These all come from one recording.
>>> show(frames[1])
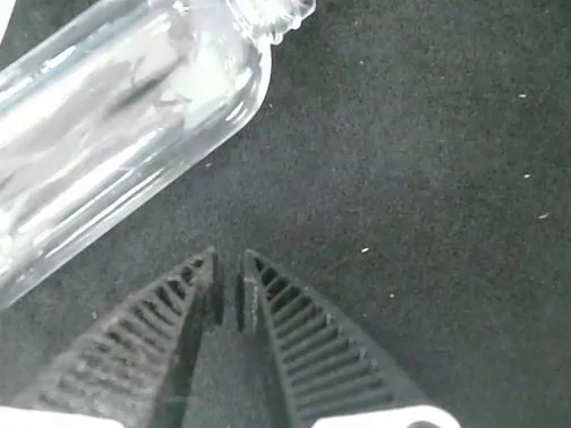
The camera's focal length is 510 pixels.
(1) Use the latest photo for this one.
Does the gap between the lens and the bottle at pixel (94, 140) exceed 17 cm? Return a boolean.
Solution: false
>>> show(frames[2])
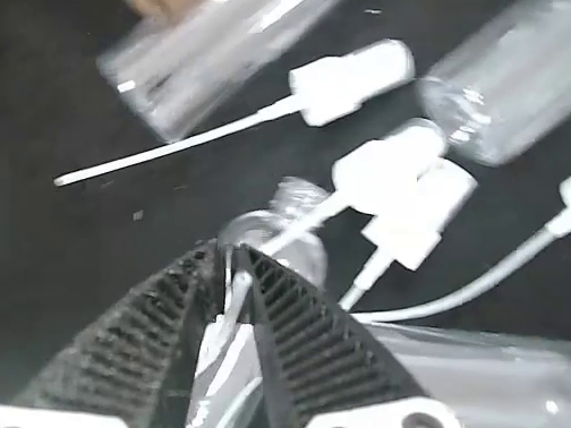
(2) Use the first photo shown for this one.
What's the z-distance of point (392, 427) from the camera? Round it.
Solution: approx. 8 cm
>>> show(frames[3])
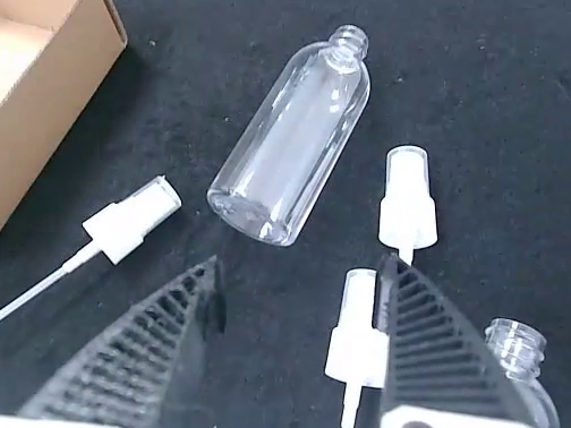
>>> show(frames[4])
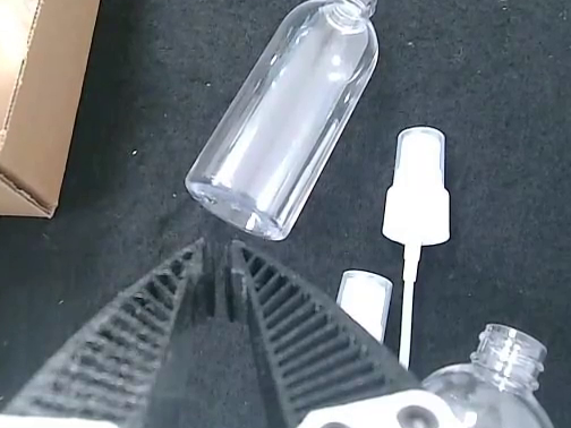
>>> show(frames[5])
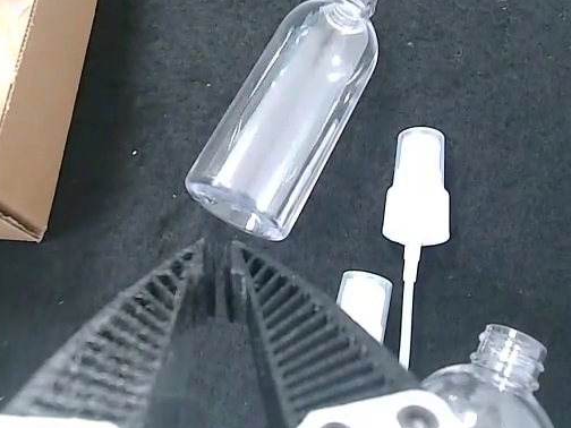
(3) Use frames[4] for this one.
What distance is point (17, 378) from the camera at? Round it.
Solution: approx. 19 cm
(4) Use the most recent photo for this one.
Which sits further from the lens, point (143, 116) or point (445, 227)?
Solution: point (143, 116)
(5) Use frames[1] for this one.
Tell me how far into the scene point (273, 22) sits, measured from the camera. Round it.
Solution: approx. 12 cm
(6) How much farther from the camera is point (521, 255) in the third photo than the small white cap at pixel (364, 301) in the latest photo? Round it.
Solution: 3 cm
